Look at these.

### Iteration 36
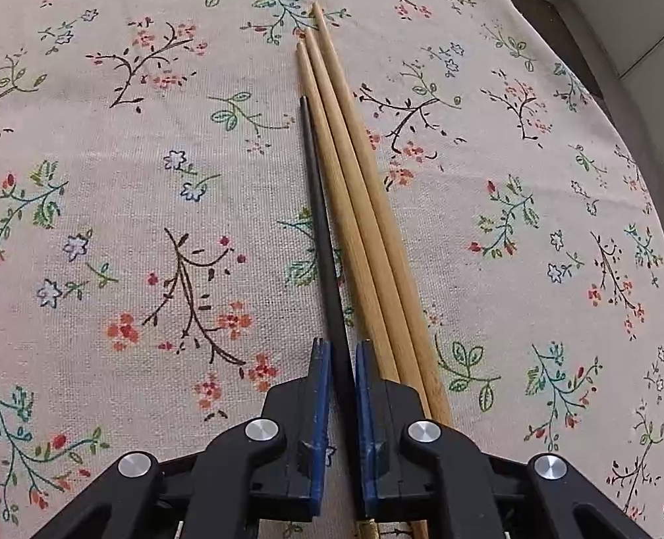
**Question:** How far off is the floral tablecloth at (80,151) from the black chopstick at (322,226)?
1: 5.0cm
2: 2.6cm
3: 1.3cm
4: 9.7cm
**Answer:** 4


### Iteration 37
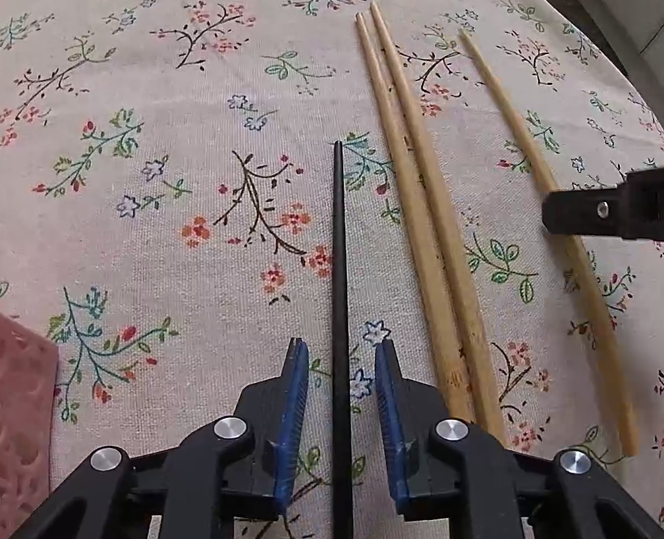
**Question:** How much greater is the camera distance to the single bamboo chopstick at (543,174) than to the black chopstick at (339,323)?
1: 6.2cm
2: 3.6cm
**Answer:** 2

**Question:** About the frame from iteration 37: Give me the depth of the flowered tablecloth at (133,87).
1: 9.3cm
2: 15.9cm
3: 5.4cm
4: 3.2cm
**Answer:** 2

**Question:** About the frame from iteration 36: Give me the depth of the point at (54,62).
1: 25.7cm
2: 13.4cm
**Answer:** 2


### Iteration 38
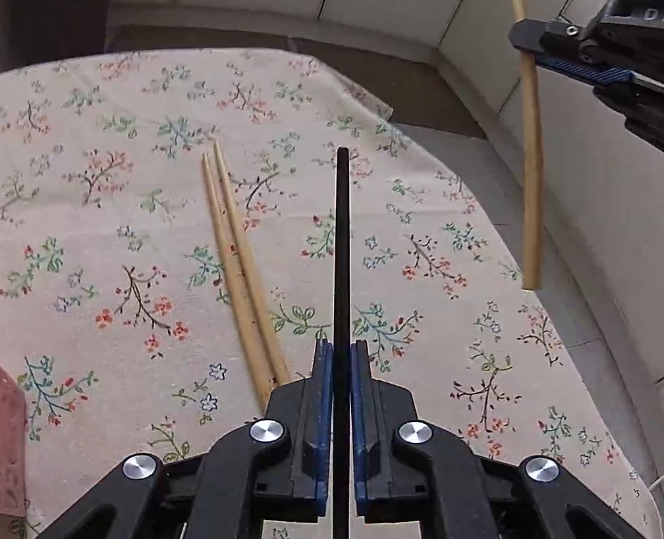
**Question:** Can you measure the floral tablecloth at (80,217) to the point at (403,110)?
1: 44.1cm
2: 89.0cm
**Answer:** 2

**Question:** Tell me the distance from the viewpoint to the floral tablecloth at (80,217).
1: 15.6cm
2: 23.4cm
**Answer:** 2

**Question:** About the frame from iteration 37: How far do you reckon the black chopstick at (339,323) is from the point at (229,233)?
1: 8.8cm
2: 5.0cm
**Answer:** 2

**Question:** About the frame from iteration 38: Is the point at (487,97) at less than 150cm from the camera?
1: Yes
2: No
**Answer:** 1

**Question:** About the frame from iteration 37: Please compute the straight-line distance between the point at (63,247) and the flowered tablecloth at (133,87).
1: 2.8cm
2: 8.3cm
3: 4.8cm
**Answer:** 2

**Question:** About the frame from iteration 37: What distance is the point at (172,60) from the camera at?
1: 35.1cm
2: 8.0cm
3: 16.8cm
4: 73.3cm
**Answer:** 3

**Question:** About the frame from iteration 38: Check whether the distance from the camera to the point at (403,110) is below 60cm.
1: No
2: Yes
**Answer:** 1

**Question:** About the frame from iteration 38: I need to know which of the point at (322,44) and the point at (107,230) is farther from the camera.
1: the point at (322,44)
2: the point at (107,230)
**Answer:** 1

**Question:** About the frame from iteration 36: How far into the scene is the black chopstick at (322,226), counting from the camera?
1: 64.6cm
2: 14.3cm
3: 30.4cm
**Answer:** 2

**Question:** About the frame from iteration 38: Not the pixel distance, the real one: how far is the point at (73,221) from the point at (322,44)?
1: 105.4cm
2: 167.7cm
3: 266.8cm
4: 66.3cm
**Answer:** 1

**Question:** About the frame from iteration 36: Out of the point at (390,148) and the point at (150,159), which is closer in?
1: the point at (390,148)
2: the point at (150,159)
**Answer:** 2

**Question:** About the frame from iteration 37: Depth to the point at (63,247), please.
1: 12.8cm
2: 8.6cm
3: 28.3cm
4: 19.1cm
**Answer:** 1

